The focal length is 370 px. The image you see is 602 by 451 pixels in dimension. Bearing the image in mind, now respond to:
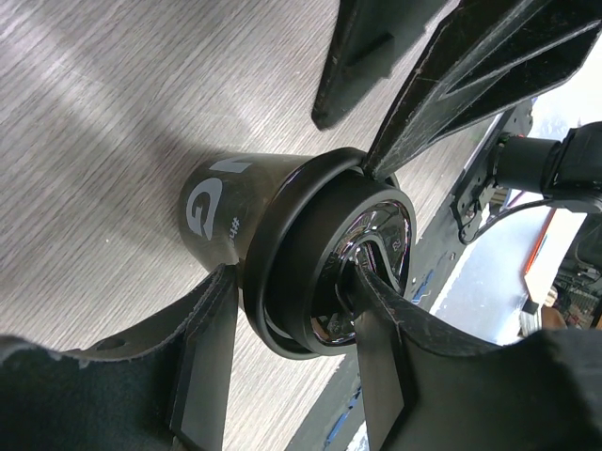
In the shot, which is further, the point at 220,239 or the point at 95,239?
the point at 95,239

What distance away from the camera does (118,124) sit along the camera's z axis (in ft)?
0.552

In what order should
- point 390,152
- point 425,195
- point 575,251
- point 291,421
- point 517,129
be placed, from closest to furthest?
point 390,152, point 291,421, point 425,195, point 517,129, point 575,251

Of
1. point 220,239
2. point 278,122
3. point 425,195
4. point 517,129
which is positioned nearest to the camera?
point 220,239

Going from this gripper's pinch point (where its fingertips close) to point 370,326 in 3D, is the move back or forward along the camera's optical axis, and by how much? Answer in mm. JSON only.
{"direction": "back", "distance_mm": 45}

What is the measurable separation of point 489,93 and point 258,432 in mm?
291

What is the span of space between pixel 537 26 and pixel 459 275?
0.423 meters

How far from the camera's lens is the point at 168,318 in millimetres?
89

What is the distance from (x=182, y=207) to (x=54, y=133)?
0.064 metres

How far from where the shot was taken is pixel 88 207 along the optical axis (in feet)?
0.555

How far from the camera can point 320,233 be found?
0.119 metres

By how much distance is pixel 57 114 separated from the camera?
15.2 centimetres

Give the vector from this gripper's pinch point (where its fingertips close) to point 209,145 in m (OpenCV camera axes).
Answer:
(-0.047, -0.063, 0.052)

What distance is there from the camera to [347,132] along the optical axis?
27.2cm

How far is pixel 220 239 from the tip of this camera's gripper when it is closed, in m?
0.034

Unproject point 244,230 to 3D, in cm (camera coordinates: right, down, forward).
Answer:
(-2.1, 0.1, 13.7)

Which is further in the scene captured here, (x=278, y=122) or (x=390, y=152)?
(x=278, y=122)

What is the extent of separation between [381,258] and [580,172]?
33.2 cm

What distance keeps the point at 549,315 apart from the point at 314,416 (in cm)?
299.8

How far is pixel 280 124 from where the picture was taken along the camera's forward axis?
0.754 feet

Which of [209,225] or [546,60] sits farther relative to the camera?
[209,225]

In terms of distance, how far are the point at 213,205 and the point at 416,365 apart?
0.116 meters

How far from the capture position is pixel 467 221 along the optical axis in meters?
0.438

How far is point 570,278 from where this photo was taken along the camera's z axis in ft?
11.050

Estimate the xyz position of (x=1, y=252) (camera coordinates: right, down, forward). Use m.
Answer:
(-0.125, 0.010, 0.152)

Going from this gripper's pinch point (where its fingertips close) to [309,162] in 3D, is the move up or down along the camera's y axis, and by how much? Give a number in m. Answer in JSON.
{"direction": "up", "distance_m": 0.041}

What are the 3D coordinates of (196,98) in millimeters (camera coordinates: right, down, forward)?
(-54, -67, 189)
